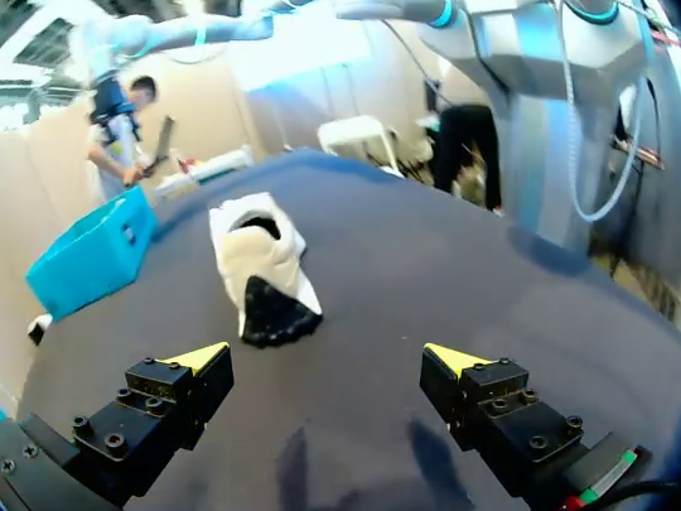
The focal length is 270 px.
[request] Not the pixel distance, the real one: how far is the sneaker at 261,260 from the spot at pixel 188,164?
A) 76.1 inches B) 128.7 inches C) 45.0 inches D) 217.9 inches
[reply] A)
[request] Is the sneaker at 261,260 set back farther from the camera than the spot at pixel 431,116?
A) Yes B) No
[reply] B)
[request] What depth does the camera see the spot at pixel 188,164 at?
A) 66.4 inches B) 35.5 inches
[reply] A)
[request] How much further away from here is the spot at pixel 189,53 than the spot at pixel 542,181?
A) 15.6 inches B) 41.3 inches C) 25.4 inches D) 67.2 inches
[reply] B)
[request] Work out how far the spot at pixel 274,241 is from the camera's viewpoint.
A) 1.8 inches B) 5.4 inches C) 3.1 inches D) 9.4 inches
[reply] D)
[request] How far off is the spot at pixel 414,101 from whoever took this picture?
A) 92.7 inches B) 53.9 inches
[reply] A)
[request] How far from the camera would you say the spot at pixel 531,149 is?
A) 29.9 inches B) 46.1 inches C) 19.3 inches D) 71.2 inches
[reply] C)
